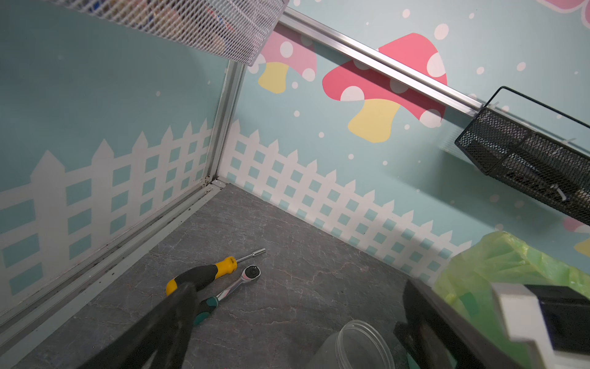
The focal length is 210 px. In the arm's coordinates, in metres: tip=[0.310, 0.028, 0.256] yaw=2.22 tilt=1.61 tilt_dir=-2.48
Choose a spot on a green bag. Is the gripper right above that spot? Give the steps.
Green bag: pixel (501, 259)
Spot straight below the gripper: below the picture
Gap right in the picture ≈ 0.289 m
Gap up in the picture ≈ 0.136 m
Picture right, in the arm's axes = (cos(yaw), sin(yaw)) = (cos(2.22), sin(2.22)) = (-0.605, 0.797)
Picture up, in the arm's axes = (-sin(yaw), cos(yaw)) = (-0.797, -0.605)
Move = gap right × picture right + gap up × picture up = 0.289 × (-0.605, 0.797) + 0.136 × (-0.797, -0.605) = (-0.283, 0.148) m
Target = tip + move = (0.310, 0.028) + (-0.283, 0.148) = (0.027, 0.176) m
Length of the move = √((-0.283)² + 0.148²) = 0.319 m
Lined up (within 0.02 m)? 0.319 ≥ 0.02, so no
